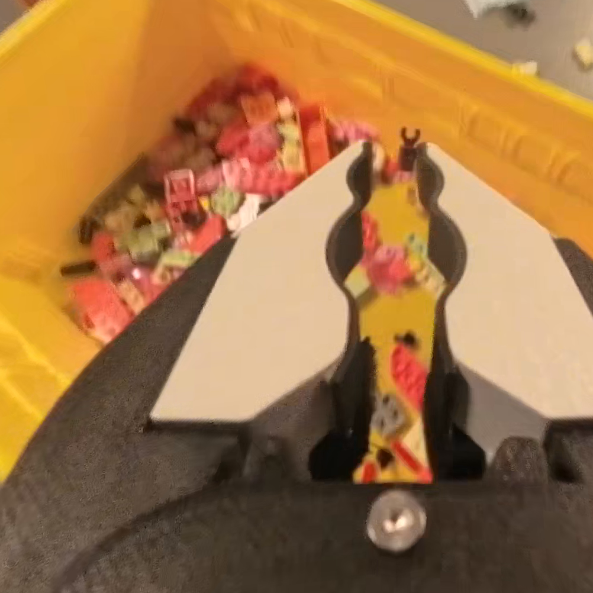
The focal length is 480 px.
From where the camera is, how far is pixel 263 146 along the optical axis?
29.2 centimetres

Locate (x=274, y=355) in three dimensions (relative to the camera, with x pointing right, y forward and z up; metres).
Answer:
(-0.002, 0.078, -0.007)

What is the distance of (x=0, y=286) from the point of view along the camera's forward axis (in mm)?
293

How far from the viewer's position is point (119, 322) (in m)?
0.289

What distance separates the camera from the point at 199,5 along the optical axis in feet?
0.894

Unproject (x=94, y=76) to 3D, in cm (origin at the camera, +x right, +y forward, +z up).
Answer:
(-10.5, 26.4, 12.1)

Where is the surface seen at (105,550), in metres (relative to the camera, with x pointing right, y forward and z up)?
(-0.018, 0.062, -0.024)

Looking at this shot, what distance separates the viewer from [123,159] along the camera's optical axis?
1.018 feet

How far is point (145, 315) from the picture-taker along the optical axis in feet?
0.288

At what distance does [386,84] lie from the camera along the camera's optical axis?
8.66 inches

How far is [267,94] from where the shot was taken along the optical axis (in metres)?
0.294

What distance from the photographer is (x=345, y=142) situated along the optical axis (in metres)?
0.283

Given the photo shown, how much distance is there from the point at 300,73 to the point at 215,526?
26.4cm
